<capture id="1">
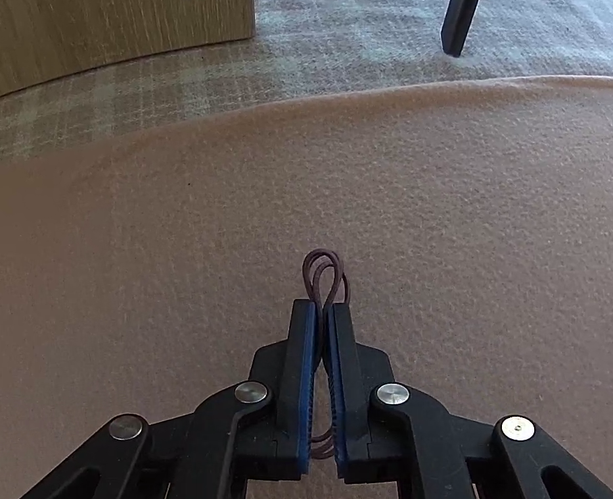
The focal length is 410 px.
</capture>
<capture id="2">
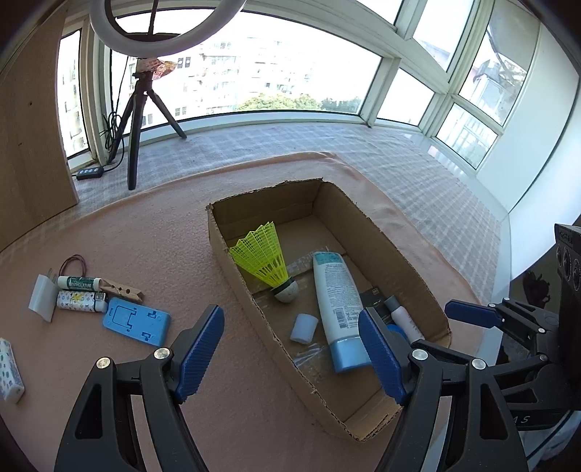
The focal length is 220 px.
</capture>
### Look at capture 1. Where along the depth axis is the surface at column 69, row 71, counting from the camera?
7.1 inches

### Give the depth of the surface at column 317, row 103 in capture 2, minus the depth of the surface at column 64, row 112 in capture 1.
18.1 inches

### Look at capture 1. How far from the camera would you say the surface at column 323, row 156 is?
6.8 inches

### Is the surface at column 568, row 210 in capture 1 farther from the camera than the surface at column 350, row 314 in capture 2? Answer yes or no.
no

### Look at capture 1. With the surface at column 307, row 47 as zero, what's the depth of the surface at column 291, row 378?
-4.5 inches

